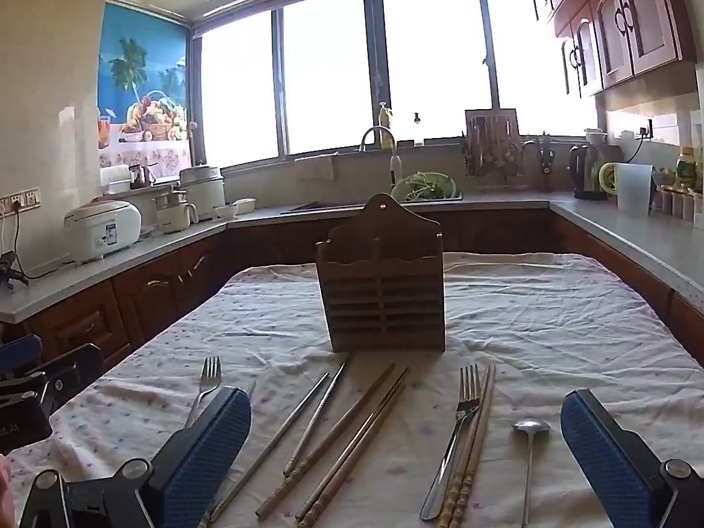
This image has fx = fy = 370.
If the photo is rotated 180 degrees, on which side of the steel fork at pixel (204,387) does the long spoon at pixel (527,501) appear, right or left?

left

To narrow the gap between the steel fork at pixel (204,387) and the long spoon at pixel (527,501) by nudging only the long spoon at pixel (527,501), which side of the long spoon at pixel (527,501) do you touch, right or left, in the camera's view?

right

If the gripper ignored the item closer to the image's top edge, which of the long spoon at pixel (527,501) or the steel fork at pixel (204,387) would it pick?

the long spoon

